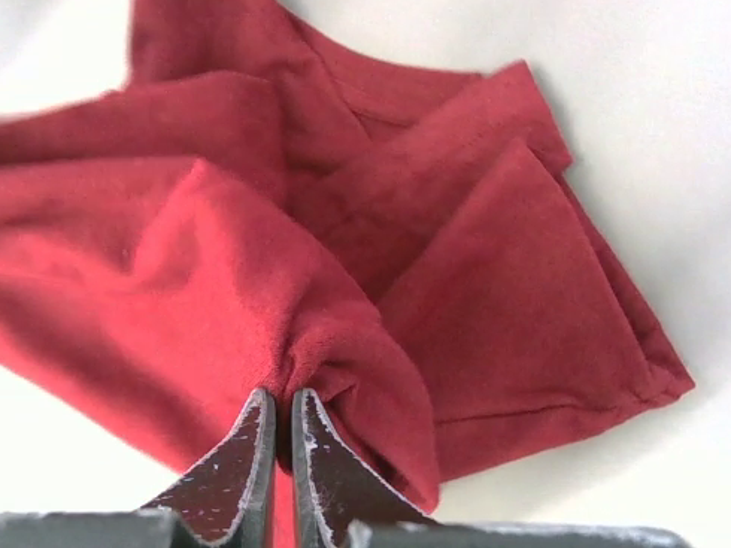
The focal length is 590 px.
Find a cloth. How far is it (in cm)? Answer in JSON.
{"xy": [418, 259], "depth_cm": 25.2}
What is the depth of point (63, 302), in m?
0.213
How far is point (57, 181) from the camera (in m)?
0.198
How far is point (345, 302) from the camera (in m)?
0.165
